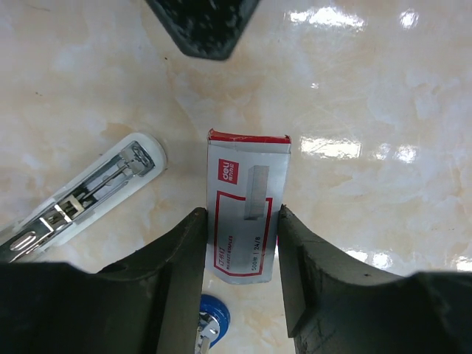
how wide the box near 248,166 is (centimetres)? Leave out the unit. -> 3.2
